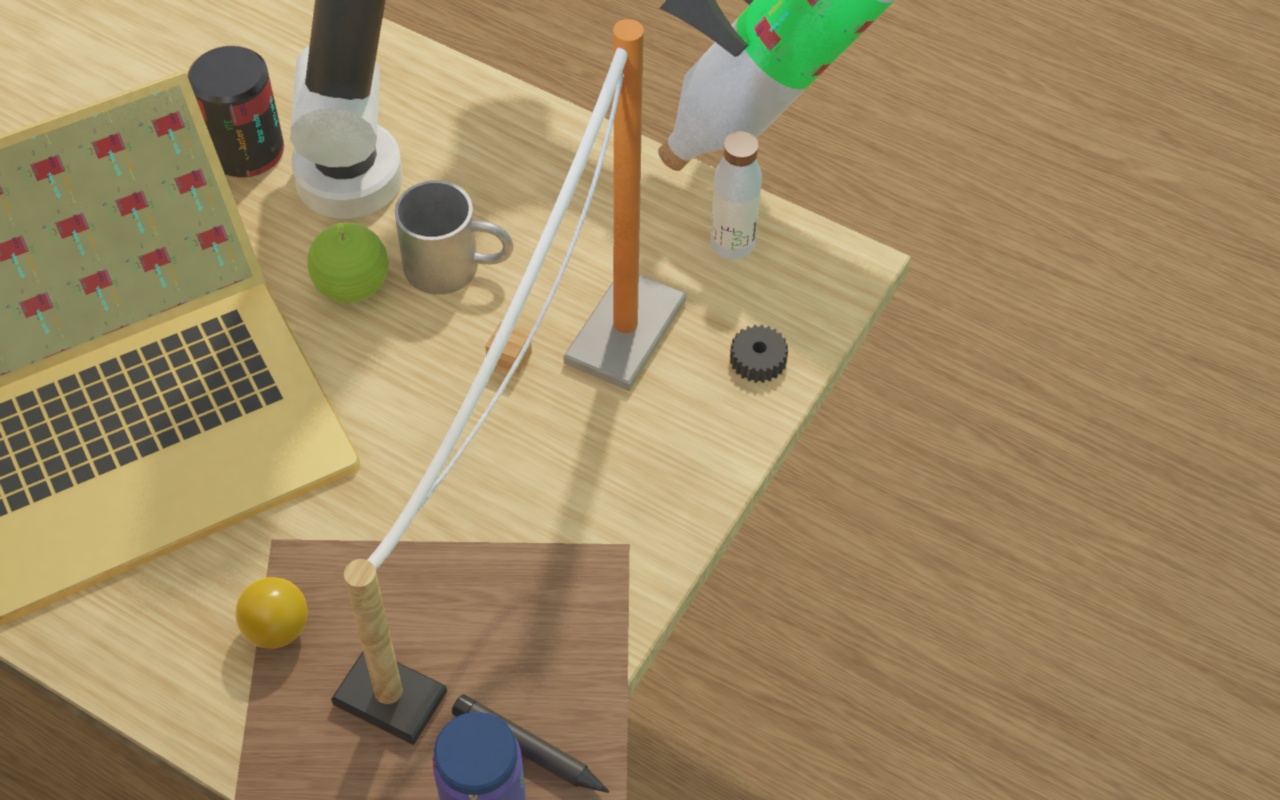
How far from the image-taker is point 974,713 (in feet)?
6.823

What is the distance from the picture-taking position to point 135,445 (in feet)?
5.039

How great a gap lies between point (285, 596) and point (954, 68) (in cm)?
160.2

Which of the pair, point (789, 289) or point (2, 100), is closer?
point (789, 289)

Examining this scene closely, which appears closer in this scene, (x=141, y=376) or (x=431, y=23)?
(x=141, y=376)

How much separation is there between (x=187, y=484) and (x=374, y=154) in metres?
0.373

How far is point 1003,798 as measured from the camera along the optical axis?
202.1 cm

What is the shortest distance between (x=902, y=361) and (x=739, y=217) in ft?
2.591

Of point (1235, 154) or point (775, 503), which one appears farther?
point (1235, 154)

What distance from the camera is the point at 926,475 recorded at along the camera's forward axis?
226.3 cm

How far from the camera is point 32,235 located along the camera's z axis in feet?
5.056

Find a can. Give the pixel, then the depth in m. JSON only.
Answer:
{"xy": [238, 109], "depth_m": 1.645}

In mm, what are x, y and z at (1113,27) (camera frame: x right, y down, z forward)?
(721, -567, 2720)

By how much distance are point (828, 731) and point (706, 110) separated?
2.648 feet

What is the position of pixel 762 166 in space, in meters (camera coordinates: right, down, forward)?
(0.175, -0.334, 2.553)

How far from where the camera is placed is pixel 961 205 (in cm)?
251.6

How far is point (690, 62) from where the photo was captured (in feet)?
8.751

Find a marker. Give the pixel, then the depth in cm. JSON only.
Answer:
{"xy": [538, 749], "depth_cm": 137.6}

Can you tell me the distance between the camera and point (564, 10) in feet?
8.944
